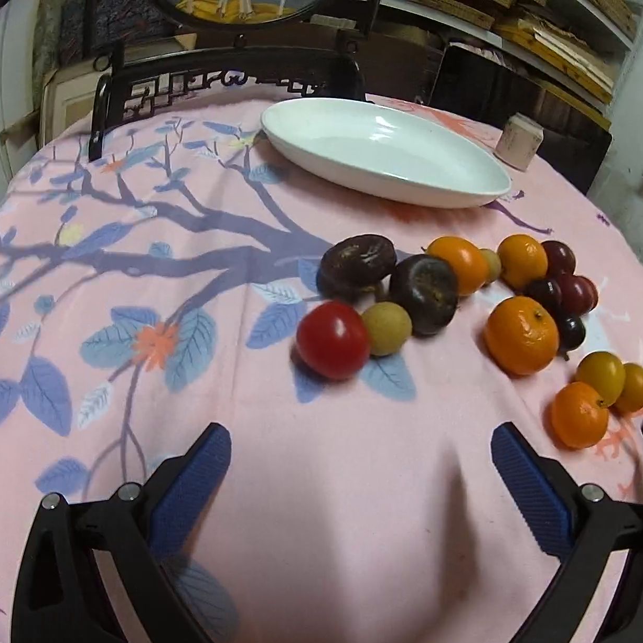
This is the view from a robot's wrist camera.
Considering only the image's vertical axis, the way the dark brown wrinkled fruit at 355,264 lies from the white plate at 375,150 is down.
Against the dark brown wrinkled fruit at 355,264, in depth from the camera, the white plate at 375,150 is farther.
